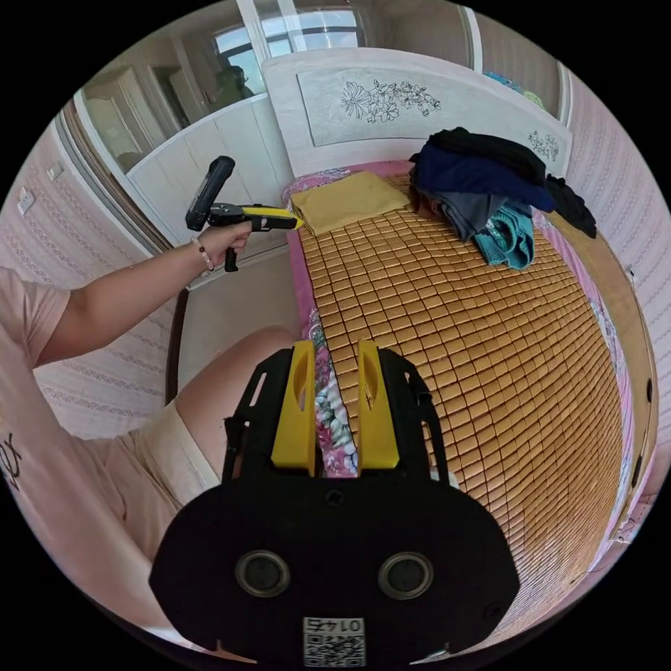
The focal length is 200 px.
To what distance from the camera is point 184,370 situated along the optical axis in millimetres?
1202

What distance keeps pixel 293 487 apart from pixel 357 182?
0.710m

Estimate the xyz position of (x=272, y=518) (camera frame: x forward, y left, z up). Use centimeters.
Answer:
(3.7, 1.7, -4.7)

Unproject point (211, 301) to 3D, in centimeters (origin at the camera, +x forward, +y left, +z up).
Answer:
(138.0, 97.2, 27.0)

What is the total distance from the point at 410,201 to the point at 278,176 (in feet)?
2.803

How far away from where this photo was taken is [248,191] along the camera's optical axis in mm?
953

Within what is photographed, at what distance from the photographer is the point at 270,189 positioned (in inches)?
37.96

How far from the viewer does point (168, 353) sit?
46.65 inches

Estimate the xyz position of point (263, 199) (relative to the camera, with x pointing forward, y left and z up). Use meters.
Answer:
(1.009, 0.432, 0.823)

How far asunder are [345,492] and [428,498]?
0.93 inches

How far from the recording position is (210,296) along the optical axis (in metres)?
1.402

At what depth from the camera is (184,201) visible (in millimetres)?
876

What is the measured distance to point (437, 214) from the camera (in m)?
0.422

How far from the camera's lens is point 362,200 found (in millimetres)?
481

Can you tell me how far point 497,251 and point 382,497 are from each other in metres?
0.556

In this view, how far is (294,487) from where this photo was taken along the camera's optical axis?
0.148 ft

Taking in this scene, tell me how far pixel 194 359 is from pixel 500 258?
5.521 feet
